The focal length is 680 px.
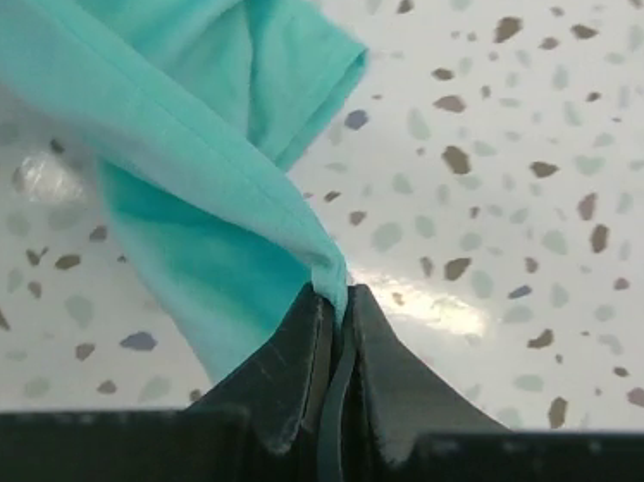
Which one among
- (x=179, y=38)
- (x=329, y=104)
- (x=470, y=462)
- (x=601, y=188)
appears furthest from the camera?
(x=601, y=188)

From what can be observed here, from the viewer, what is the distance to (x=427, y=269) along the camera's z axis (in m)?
0.429

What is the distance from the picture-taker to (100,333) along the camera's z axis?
0.390 metres

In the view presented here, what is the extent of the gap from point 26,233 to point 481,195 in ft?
0.913

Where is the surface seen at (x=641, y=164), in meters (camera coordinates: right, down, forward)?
(0.224, -0.054, 0.465)

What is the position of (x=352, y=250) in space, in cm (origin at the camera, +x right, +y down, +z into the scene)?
(1.9, 0.6, 42.2)

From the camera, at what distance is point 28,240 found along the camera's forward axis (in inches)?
15.30

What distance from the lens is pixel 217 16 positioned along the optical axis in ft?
1.262

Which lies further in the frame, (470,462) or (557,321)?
(557,321)

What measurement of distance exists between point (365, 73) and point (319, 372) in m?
0.363

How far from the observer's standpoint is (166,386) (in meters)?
0.393

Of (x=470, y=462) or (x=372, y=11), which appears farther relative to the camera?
(x=372, y=11)

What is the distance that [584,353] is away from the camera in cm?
44.2

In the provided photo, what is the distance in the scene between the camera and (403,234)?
1.407 ft

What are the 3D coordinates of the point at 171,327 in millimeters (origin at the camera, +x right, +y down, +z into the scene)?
(-87, 50, 397)

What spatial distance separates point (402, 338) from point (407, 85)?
164mm

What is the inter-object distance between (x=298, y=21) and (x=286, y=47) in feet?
0.064

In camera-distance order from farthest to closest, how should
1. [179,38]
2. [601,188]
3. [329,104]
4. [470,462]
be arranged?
[601,188] > [329,104] > [179,38] > [470,462]

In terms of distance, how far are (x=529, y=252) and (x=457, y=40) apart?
0.150 meters

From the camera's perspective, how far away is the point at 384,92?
1.433 ft

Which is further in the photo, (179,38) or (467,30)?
(467,30)

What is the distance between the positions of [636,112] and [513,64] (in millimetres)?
97

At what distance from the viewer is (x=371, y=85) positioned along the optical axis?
436mm
